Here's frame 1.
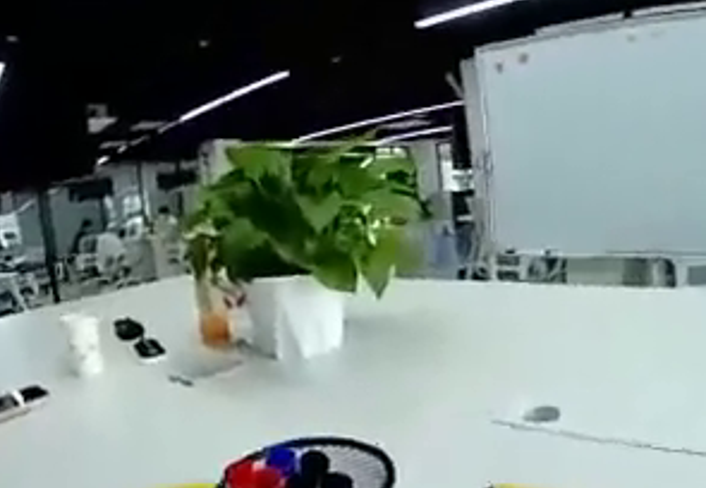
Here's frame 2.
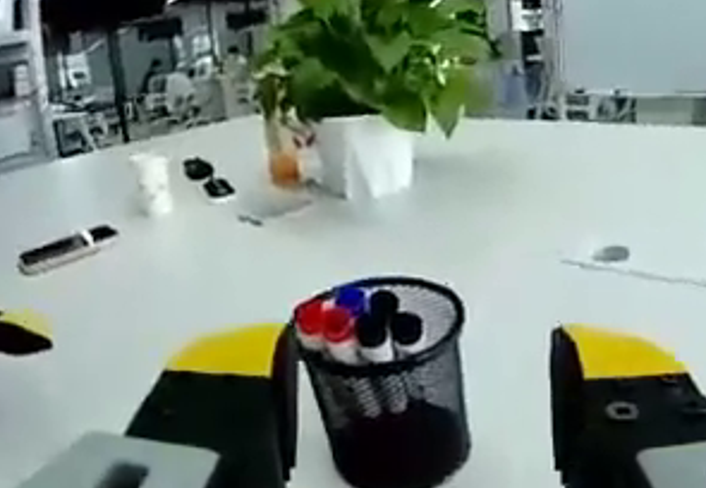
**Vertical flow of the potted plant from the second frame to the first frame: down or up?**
Down.

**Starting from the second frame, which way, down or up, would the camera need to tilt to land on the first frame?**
Up.

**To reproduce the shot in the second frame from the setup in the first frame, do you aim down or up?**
Down.

